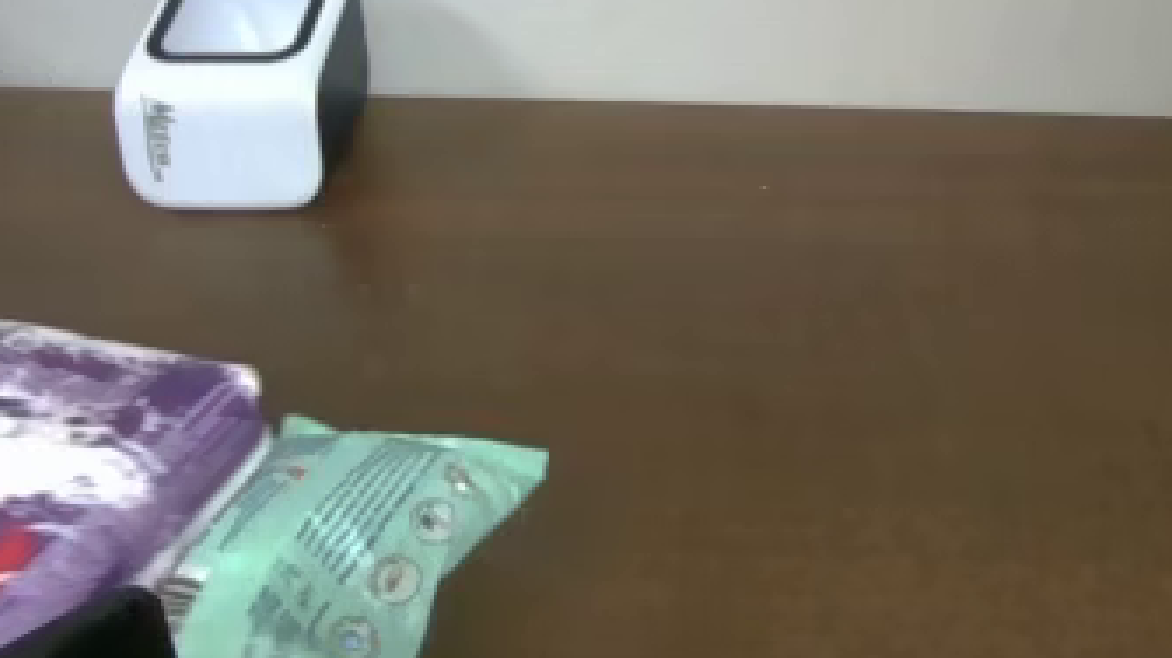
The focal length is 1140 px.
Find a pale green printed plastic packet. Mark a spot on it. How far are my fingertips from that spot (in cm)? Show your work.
Where the fingertips would meet: pixel (732, 654), depth ≈ 9.5 cm
Pale green printed plastic packet: pixel (299, 593), depth ≈ 26.3 cm
Forward = object depth - fingertip depth = 26.3 - 9.5 = 16.8 cm
Right of the fingertips ≈ -10.1 cm
Down from the fingertips ≈ 4.8 cm
Total distance = √(forward² + right² + down²) = √(16.8² + (-10.1)² + 4.8²) = 20.2 cm
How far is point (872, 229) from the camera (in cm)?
50.9
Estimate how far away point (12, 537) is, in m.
0.263
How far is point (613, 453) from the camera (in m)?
0.378
